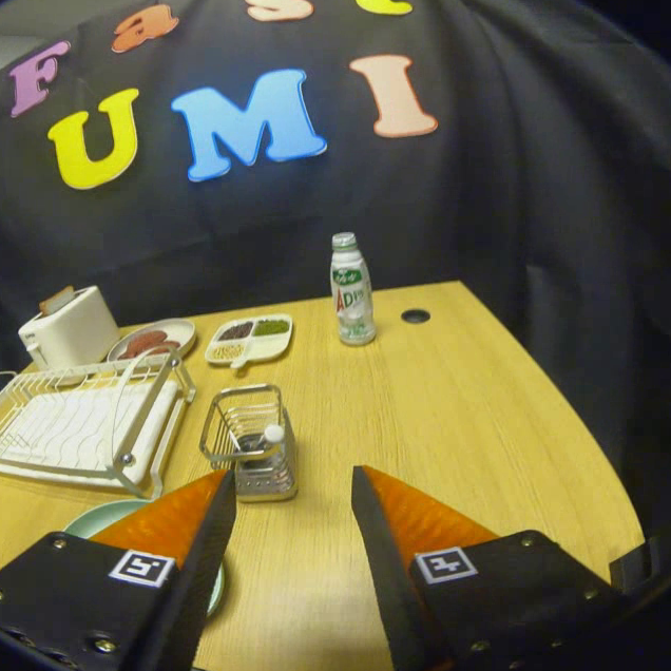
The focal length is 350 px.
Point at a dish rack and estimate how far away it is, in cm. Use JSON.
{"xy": [75, 427], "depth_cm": 45.3}
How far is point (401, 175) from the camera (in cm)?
69.8
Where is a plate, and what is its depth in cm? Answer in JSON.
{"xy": [94, 519], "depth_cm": 25.2}
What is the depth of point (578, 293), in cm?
58.8
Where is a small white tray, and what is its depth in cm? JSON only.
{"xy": [263, 348], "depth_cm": 58.5}
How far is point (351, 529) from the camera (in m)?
0.259
